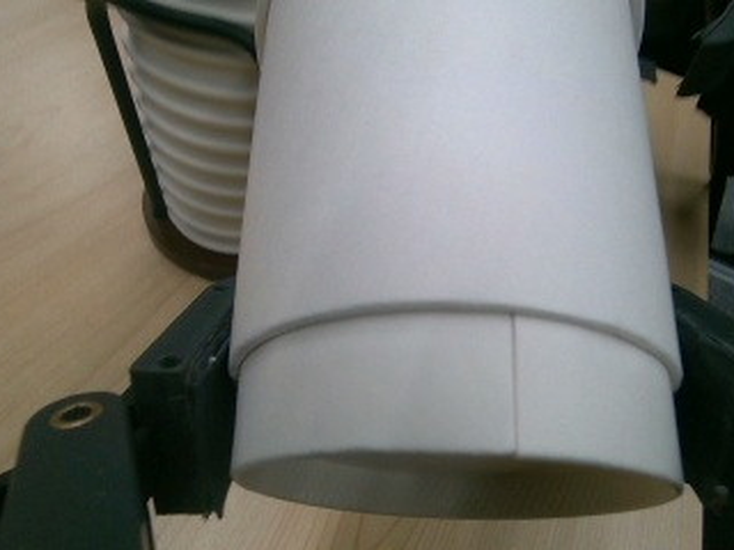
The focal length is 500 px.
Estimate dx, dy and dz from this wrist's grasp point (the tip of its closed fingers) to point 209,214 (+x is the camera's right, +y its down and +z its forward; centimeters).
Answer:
(-8.5, -3.5, 11.7)

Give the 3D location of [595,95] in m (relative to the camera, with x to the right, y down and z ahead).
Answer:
(0.032, -0.025, 0.069)

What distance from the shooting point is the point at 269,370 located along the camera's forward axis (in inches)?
2.60

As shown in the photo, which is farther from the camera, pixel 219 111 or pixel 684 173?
pixel 684 173

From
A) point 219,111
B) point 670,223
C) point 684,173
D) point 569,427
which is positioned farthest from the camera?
point 684,173

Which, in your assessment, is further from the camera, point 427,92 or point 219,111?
point 219,111

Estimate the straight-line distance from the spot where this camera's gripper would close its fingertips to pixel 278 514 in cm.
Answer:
12.2

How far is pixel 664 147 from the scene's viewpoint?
0.39m

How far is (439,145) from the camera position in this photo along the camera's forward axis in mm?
63

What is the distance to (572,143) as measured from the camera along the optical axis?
6.5cm

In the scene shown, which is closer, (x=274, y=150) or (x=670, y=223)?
(x=274, y=150)

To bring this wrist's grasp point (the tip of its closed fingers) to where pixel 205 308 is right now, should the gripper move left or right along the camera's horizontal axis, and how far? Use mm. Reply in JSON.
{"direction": "left", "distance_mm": 42}

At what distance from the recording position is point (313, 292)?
6.3 cm

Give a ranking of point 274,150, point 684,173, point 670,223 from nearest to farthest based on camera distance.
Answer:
point 274,150 → point 670,223 → point 684,173

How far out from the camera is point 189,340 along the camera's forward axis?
7.6cm

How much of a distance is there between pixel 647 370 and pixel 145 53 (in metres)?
0.19

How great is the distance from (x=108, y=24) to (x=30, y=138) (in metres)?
0.16

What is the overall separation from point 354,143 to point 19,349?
214 mm

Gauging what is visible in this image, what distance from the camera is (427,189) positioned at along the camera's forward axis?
0.202 feet

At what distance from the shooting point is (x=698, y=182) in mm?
366

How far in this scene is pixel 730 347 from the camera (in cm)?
6.7

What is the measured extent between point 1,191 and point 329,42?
0.884 feet

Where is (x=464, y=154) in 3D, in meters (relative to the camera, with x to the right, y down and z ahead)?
(0.012, -0.015, 0.062)

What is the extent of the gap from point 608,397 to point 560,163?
0.098 feet

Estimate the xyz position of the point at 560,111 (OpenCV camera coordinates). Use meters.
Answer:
(0.026, -0.022, 0.066)

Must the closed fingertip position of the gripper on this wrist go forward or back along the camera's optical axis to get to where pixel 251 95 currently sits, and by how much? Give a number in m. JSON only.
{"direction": "forward", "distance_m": 0.070}

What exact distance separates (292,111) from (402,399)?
0.151 feet
